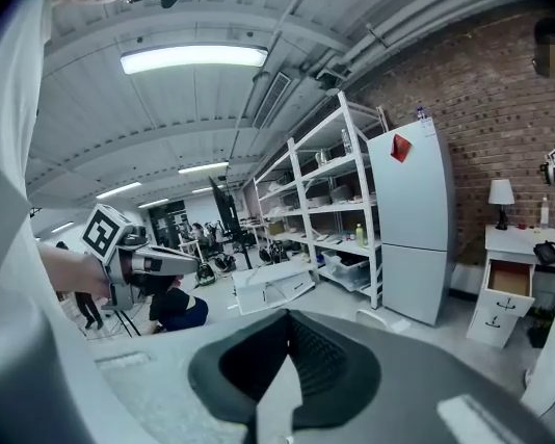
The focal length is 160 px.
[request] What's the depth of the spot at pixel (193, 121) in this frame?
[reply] 2.41m
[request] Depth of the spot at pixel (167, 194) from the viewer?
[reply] 5.50m
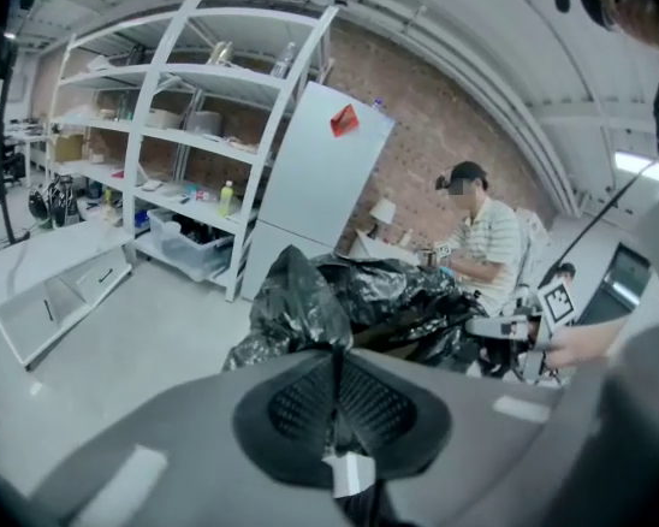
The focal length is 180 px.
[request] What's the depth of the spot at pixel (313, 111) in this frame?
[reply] 0.81m
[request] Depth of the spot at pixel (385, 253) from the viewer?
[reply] 1.46m
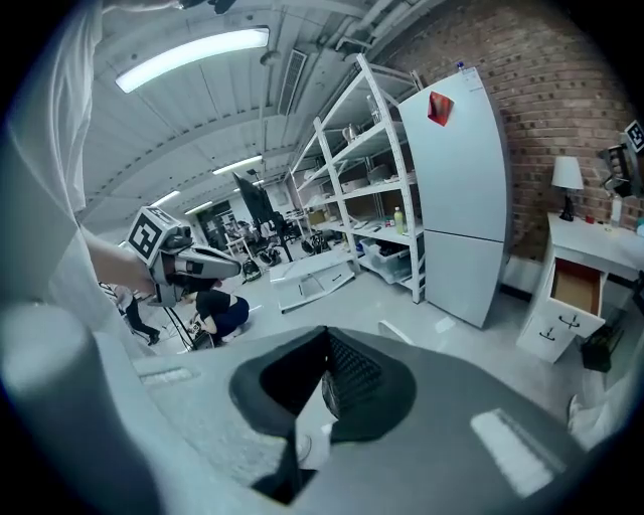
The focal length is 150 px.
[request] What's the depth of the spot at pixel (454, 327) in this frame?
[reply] 0.87m
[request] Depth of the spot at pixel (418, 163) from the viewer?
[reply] 0.78m
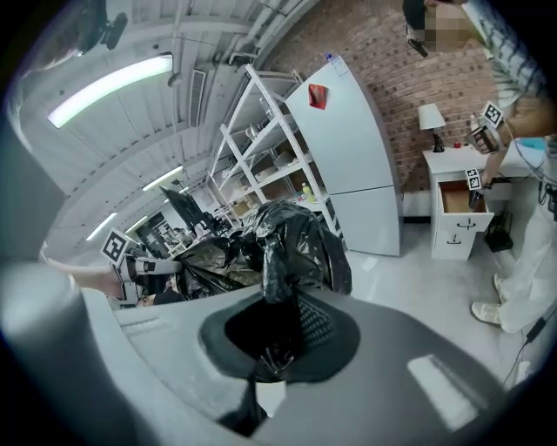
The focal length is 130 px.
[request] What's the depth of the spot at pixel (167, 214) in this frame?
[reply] 5.08m
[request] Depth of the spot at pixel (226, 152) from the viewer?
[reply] 2.20m
